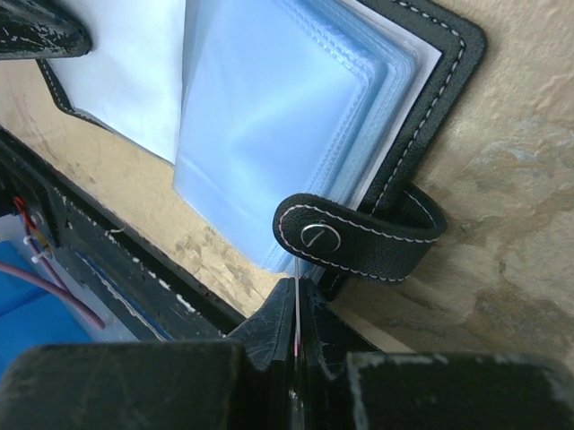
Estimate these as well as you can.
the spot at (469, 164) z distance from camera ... 9cm
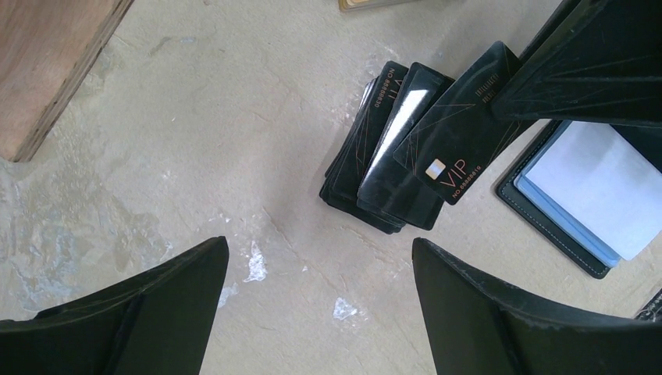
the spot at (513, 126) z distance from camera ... 19cm
